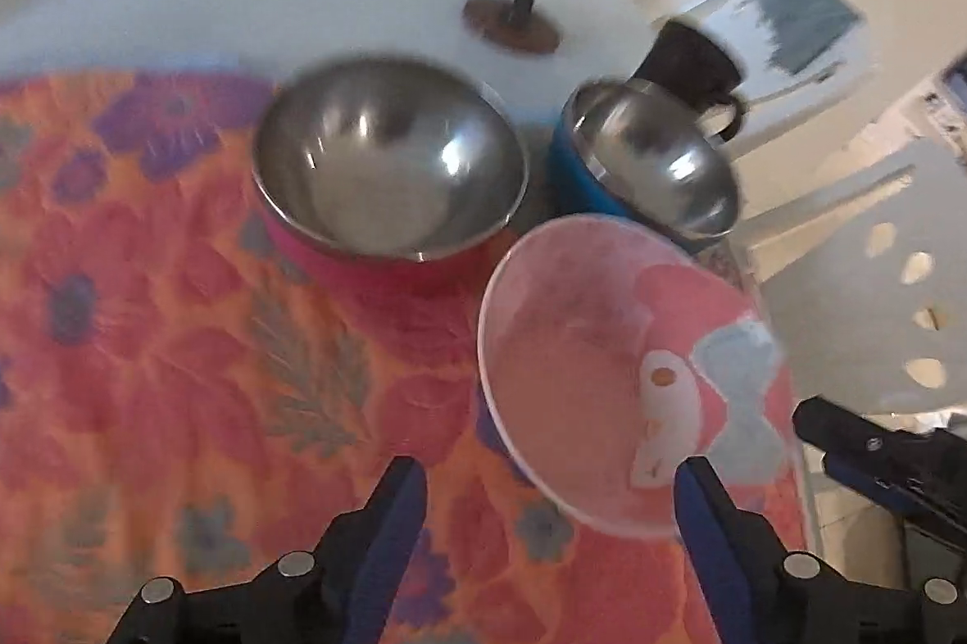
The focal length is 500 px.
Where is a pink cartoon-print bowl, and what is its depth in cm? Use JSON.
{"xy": [624, 360], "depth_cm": 27.0}
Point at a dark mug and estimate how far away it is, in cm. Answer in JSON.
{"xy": [683, 61], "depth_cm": 32.3}
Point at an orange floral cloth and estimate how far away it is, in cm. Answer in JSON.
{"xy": [127, 394], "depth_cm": 15.6}
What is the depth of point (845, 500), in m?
1.439
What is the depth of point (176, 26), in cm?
23.7
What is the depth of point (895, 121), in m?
2.998
